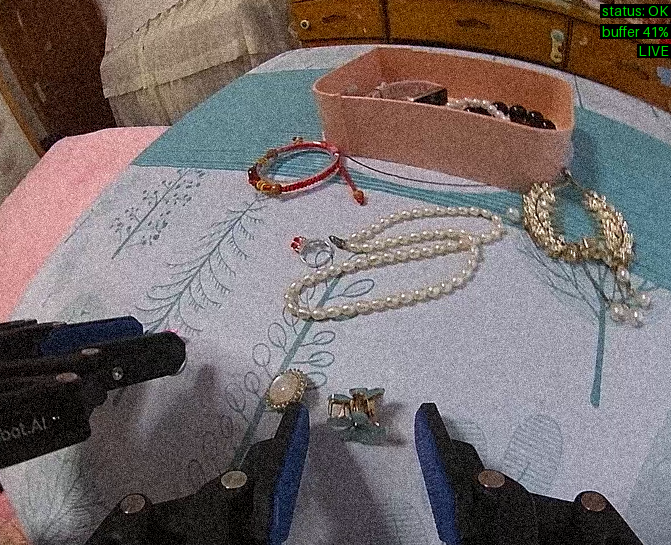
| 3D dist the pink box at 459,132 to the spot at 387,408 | 15.5 centimetres |
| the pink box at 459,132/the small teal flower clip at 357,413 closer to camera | the small teal flower clip |
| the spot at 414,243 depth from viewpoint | 17.6 centimetres |
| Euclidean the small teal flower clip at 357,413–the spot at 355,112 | 17.9 centimetres |
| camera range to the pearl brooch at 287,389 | 13.3 centimetres |
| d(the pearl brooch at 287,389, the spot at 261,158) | 18.1 centimetres |
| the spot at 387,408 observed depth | 12.6 centimetres |
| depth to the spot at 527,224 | 16.7 centimetres |
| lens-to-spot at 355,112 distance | 20.8 centimetres |
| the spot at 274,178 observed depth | 24.1 centimetres |
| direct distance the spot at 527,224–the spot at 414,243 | 6.4 centimetres |
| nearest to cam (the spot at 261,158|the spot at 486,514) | the spot at 486,514 |
